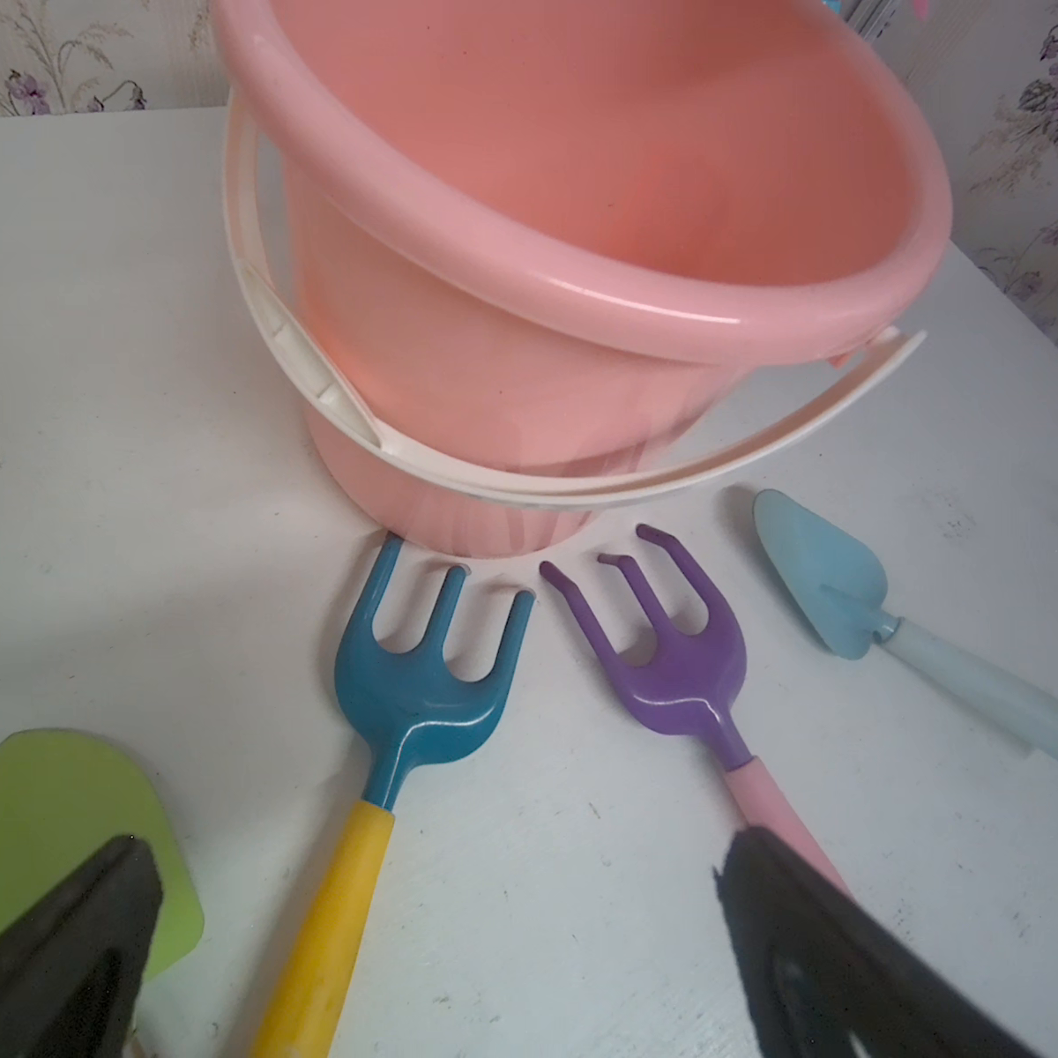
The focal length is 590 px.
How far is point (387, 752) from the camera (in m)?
0.23
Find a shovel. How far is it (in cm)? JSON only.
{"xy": [827, 567], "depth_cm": 32.4}
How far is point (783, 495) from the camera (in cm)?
33.5
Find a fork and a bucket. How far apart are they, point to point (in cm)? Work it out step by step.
Fork: at (674, 692), depth ~ 26.4 cm
Bucket: at (609, 204), depth ~ 28.5 cm
Gap across the image ~ 21.5 cm
Depth gap = 28.5 - 26.4 = 2.1 cm
Straight-line distance = sqrt(gap across the image**2 + depth gap**2) = sqrt(21.5**2 + 2.1**2) = 21.6 cm
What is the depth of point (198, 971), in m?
0.20
